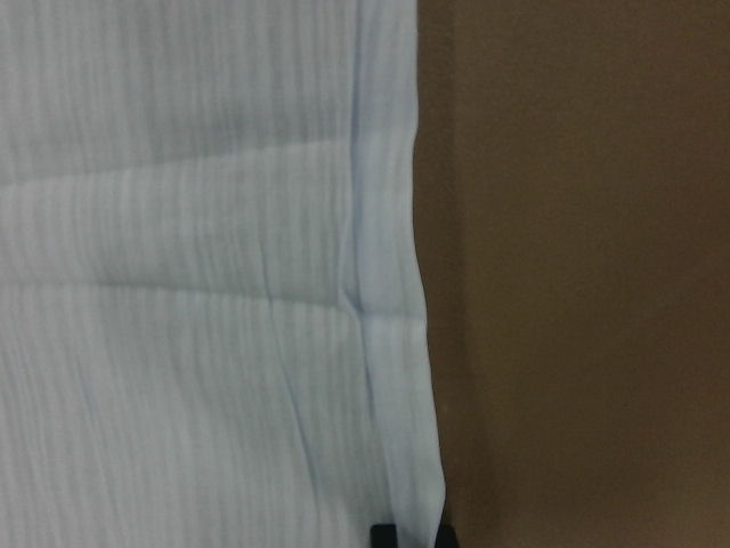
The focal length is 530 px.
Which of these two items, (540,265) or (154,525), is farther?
(154,525)

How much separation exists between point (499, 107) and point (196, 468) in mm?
131

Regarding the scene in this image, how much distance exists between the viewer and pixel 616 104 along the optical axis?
128 mm

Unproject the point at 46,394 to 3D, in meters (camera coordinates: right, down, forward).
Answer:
(-0.094, 0.036, 0.154)

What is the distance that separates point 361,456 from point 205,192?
8.5cm

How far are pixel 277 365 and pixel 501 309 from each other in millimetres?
63

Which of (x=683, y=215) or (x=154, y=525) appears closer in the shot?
(x=683, y=215)

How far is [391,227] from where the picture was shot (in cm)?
13.6

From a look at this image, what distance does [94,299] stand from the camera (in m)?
0.148

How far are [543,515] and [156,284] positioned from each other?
125 mm

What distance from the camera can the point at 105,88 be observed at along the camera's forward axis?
5.41 inches

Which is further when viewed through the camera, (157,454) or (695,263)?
(157,454)

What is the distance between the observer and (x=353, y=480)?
0.152 metres

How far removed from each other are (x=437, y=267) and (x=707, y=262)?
0.068 m

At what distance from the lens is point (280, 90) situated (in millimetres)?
133

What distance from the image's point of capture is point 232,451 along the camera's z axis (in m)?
0.153

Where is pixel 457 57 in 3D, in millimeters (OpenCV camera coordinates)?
(22, -53, 130)

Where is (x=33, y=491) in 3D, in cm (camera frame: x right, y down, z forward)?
(-10.2, 6.7, 16.1)

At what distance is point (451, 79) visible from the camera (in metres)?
0.131

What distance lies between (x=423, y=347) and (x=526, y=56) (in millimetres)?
78

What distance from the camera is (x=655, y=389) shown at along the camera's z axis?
139mm
